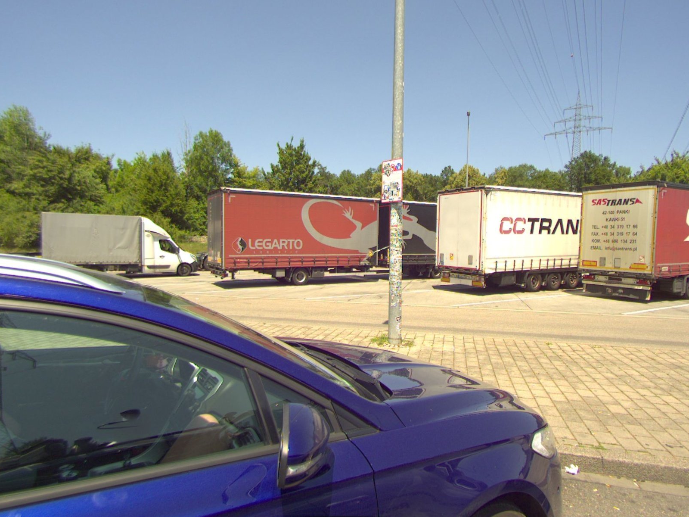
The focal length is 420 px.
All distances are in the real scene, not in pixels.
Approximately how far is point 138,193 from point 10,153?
15.3 m

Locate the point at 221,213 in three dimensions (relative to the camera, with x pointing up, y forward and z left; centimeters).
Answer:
(176, 1723, 501)

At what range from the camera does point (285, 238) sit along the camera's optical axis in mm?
18681

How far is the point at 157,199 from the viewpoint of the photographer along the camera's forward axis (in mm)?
36389

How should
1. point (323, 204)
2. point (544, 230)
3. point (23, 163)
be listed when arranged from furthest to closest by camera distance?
point (23, 163) → point (323, 204) → point (544, 230)

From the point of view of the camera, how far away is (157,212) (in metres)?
32.6

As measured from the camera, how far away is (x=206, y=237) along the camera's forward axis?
1930 centimetres

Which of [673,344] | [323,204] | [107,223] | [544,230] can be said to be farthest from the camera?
[107,223]

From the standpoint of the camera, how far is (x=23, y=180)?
35738 mm

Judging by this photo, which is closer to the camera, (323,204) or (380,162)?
(380,162)

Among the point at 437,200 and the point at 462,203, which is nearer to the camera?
the point at 462,203

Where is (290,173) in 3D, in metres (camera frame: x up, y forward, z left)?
(8.35, 43.54, 5.51)

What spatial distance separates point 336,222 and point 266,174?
27.5 meters

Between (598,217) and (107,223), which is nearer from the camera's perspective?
(598,217)

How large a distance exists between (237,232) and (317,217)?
3.79m

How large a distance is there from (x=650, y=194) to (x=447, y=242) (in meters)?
6.99

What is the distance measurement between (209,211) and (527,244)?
13.4 meters

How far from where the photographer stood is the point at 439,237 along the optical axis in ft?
58.1

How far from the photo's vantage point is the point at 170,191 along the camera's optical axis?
3699cm

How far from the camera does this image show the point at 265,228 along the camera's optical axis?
18197 mm

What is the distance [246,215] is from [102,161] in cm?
3557

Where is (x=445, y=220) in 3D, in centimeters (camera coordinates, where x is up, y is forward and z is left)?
(148, 1744, -411)

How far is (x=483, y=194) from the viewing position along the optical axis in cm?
1577
